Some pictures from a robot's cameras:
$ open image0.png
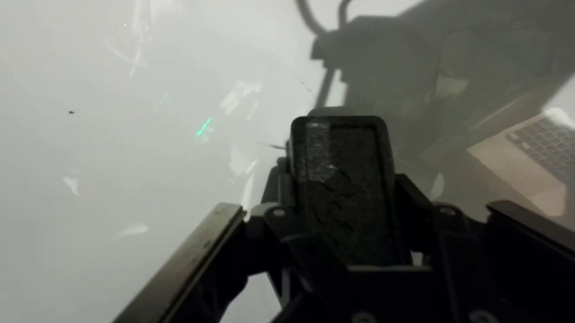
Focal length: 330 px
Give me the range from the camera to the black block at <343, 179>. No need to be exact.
155 mm.

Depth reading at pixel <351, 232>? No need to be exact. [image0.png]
It's about 143 mm away.

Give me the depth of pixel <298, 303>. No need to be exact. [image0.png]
84 mm.

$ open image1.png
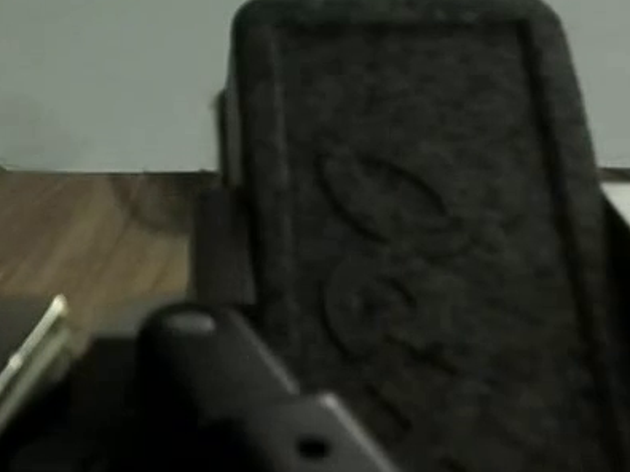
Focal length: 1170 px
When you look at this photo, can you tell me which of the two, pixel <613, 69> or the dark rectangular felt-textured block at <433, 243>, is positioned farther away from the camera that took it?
Pixel <613, 69> is farther.

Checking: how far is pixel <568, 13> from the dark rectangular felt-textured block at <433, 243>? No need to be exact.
It comes to 171 mm.

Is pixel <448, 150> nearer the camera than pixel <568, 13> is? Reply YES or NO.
YES

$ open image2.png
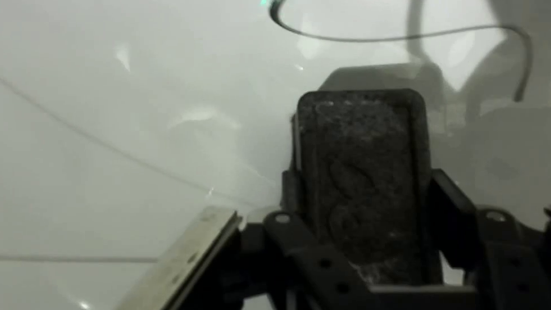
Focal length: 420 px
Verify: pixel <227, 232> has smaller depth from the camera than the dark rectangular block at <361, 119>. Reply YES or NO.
YES

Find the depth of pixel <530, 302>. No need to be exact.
That's 81 mm.

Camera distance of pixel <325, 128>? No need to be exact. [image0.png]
Looks like 165 mm.

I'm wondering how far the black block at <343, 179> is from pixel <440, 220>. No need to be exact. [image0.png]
My estimate is 48 mm.

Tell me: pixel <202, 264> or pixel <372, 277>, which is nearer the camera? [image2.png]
Pretty sure it's pixel <202, 264>.

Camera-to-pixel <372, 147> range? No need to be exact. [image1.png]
That's 164 mm.

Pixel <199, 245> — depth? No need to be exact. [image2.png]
Approximately 109 mm.

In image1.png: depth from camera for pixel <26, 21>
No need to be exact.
That's 333 mm.

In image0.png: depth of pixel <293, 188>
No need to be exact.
148 mm, roughly.

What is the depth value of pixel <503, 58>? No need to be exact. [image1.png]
The depth is 173 mm.

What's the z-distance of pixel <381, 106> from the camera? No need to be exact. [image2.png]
166 mm from the camera.

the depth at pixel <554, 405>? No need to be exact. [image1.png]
It's roughly 151 mm from the lens.

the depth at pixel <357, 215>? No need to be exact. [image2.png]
156 mm from the camera.

